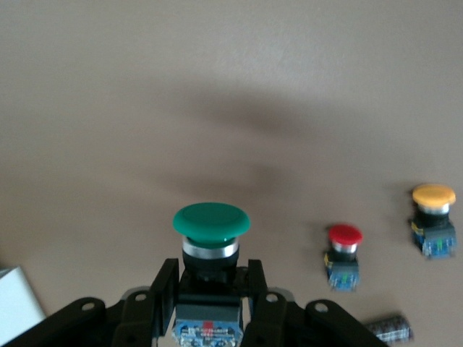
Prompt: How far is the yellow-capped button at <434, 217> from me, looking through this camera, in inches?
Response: 12

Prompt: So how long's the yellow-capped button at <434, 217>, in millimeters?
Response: 86

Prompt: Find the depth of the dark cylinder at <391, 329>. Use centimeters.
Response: 37

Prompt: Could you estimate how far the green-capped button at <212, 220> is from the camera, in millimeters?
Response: 153

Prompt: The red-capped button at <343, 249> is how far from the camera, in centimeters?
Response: 33

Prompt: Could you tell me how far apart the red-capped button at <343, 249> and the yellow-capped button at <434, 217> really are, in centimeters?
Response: 10

